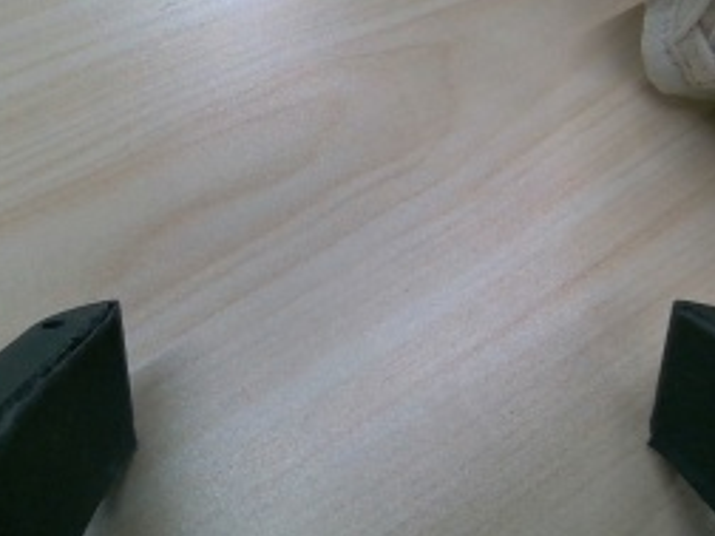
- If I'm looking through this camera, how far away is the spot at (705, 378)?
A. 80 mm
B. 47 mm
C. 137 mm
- A
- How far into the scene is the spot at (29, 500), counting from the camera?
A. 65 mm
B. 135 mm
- A
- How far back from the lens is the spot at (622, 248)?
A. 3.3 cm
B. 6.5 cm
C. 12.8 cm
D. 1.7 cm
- C
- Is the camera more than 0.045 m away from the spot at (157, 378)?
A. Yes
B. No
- A
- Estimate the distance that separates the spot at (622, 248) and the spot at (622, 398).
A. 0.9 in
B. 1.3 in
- B
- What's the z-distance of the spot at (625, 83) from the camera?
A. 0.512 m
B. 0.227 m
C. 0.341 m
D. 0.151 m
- D
